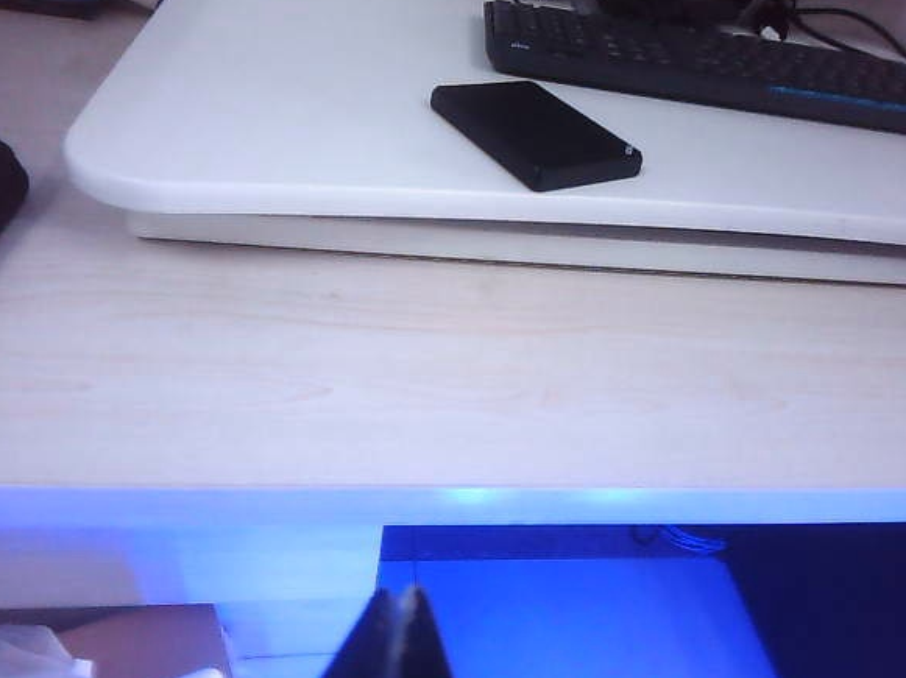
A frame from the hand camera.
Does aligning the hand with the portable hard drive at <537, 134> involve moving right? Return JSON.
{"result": true}
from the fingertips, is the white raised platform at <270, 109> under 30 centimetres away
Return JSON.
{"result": false}
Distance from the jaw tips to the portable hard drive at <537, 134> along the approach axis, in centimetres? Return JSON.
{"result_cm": 34.9}
